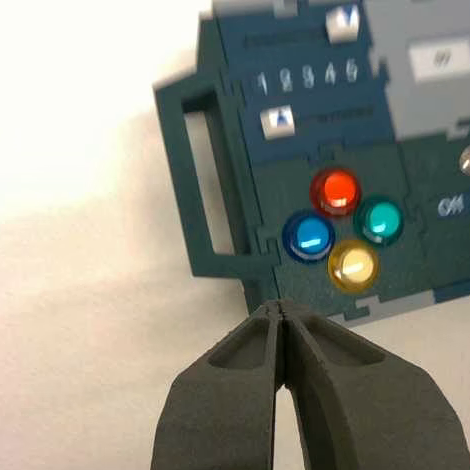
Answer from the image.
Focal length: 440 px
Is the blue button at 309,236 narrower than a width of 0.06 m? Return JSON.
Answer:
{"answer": true}
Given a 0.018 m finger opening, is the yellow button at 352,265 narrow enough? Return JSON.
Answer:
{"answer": false}
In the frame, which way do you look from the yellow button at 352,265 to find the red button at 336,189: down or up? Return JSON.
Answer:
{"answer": "up"}
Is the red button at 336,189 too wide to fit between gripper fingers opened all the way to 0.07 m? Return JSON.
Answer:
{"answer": false}
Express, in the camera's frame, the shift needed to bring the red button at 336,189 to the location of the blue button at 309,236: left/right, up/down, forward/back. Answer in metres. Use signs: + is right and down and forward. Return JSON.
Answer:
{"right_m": -0.017, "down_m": 0.029, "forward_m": -0.005}
